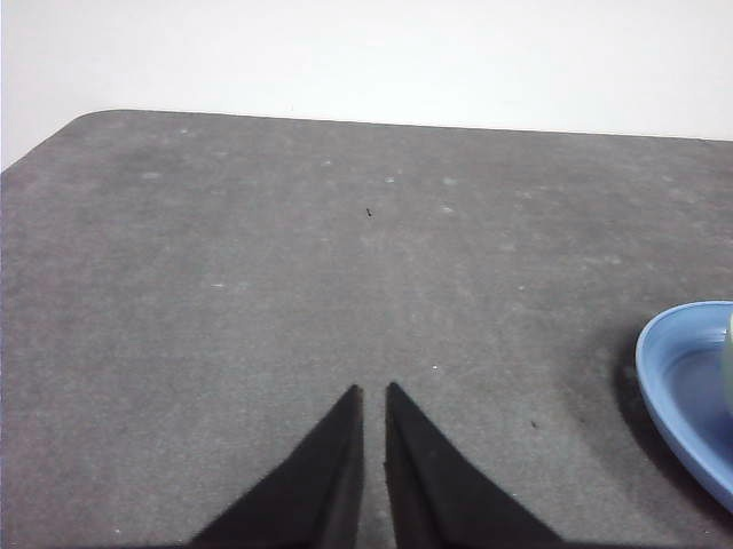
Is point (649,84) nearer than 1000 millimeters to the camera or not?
Yes.

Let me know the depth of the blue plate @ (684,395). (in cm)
30.2 centimeters.

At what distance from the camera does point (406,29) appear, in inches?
24.9 inches.

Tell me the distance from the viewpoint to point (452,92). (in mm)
680 millimeters.

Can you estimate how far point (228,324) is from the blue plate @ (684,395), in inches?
10.8 inches.

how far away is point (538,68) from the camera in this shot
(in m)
0.672 meters.

